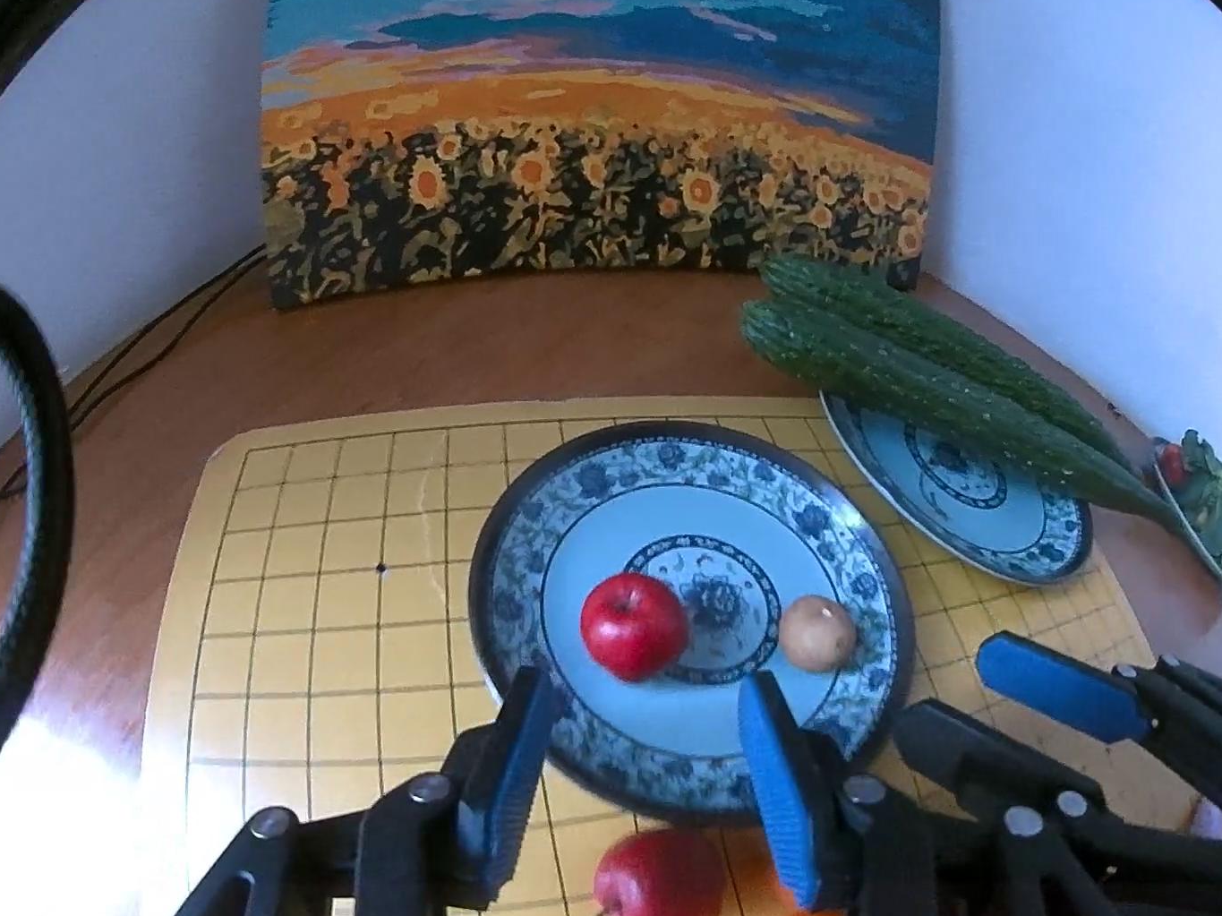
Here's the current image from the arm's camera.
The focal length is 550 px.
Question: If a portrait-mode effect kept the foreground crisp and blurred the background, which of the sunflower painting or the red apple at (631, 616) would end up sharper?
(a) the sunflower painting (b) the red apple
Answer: b

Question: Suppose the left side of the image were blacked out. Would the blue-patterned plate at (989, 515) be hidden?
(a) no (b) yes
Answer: a

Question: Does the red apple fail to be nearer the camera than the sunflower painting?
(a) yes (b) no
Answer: b

